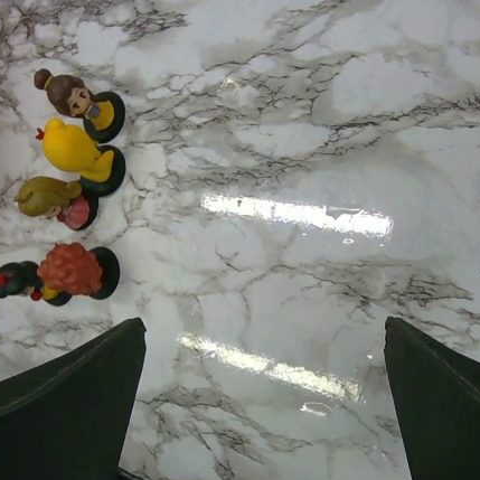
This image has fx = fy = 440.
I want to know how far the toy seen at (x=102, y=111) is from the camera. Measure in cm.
37.2cm
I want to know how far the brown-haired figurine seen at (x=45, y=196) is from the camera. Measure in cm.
34.8cm
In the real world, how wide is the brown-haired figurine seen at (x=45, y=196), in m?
0.032m
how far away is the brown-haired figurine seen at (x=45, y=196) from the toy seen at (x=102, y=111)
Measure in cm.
8.8cm
